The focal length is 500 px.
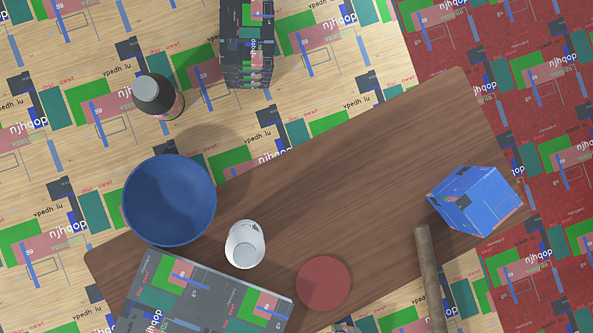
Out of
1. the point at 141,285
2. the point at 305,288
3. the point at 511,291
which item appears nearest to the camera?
the point at 141,285

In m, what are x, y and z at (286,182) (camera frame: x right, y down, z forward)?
(-0.016, 0.024, 0.783)

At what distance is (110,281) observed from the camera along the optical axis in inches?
29.94

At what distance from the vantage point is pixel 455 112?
31.77 inches

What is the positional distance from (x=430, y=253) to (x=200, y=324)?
1.200 ft

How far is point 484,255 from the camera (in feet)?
5.582

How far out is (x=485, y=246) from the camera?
1701 mm

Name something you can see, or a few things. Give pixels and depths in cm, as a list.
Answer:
- coaster (322, 283): 78.6 cm
- bottle (157, 96): 62.6 cm
- bowl (169, 200): 76.3 cm

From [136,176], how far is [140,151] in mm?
46

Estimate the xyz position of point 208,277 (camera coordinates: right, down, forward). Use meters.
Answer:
(-0.131, 0.166, 0.746)

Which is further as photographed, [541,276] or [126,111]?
[541,276]

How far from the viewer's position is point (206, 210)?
75.8cm

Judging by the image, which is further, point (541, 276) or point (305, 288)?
point (541, 276)

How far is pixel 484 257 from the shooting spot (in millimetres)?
1702

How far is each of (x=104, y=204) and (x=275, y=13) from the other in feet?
1.290

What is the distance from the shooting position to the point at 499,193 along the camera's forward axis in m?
0.693

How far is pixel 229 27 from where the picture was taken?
58.1 centimetres

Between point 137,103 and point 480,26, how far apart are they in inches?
54.77
